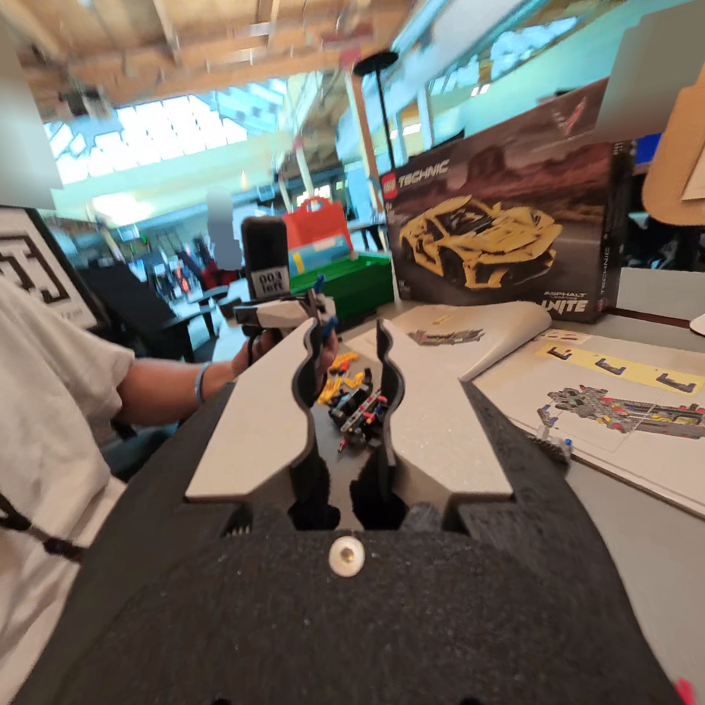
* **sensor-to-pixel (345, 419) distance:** 0.33 metres
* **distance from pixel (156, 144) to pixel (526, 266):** 6.35 metres
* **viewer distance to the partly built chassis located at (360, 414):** 0.31 metres
